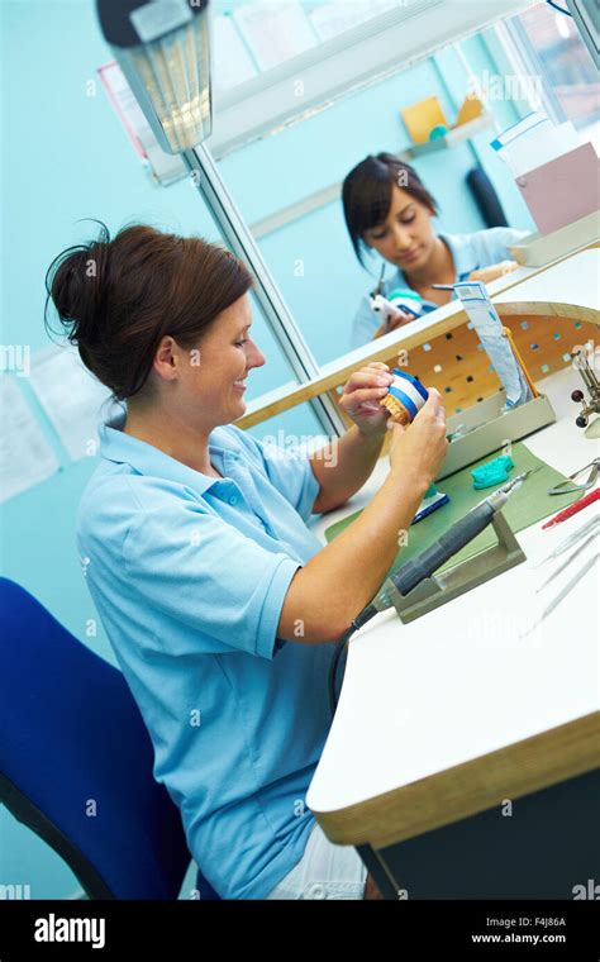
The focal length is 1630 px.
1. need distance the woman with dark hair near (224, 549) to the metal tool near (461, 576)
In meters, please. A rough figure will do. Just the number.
0.24
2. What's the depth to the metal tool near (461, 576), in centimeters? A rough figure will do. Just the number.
156
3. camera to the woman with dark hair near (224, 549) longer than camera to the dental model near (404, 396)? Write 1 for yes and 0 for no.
0
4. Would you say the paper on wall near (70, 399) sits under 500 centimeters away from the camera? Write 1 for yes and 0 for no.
1
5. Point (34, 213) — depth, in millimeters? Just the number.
3130
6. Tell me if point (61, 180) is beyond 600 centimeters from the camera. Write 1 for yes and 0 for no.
0
